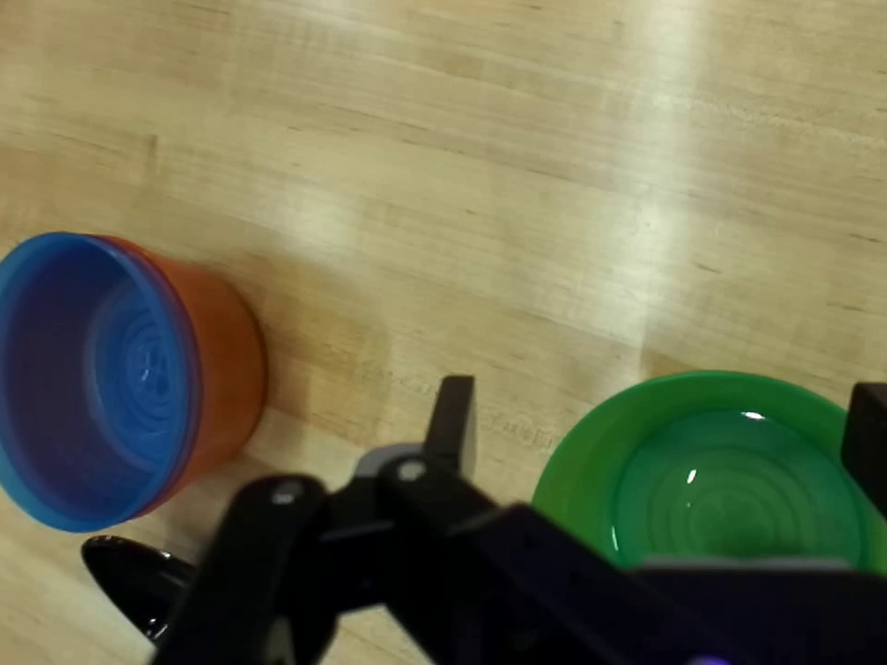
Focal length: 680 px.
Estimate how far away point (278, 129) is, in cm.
30.2
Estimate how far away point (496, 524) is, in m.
0.093
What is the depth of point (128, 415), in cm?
31.6
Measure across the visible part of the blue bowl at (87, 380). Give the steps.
Physical size ~ 11.8 cm
Opposite edges: (82, 235), (82, 531)
Size in pixels = 531 - 235 = 296 px
